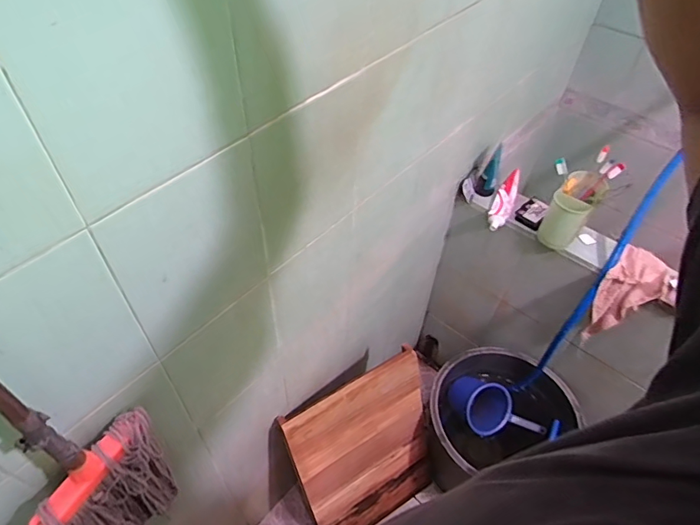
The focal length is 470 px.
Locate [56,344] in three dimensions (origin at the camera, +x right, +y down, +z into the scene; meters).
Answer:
(-0.306, 0.086, 0.464)

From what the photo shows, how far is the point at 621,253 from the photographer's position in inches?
46.65

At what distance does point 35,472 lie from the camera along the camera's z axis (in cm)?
54.5

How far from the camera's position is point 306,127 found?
2.032 feet

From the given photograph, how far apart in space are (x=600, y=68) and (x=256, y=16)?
3.929ft

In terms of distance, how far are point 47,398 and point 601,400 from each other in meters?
1.36

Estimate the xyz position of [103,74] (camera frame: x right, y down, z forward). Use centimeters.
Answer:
(-20.1, -15.3, 36.5)

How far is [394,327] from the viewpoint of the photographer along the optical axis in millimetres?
1440

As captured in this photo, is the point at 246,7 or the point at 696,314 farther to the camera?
the point at 246,7

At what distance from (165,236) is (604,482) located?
446 millimetres

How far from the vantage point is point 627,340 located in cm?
120.0

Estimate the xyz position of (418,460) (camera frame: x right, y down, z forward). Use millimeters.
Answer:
(204, 599, 1437)

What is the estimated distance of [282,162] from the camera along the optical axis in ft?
2.01

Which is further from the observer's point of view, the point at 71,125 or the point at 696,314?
the point at 71,125

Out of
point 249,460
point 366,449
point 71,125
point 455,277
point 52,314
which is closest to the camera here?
point 71,125

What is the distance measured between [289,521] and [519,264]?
105.6cm

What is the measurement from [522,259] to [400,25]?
0.76 meters

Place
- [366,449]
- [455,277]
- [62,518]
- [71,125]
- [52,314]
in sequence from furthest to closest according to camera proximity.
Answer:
[455,277] > [366,449] > [62,518] > [52,314] > [71,125]

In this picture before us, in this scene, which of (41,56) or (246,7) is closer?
(41,56)

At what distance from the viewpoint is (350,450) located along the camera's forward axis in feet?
4.05

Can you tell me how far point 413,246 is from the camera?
1187mm

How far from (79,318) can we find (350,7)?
472 millimetres

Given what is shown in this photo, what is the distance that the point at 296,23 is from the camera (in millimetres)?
512
